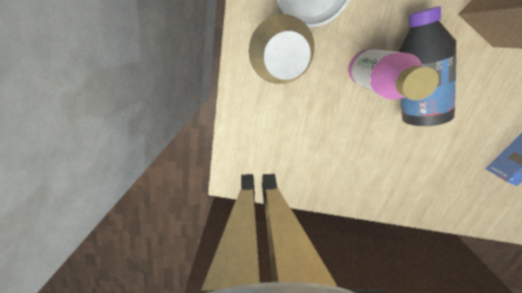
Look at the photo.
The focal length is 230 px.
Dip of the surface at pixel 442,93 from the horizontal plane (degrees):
3 deg
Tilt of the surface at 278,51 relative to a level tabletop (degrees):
0 deg
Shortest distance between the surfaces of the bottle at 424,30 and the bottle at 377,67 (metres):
0.006 metres
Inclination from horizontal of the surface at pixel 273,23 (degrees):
67 deg
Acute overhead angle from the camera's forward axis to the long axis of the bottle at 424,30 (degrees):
18 deg
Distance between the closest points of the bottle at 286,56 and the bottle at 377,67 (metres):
0.078 metres
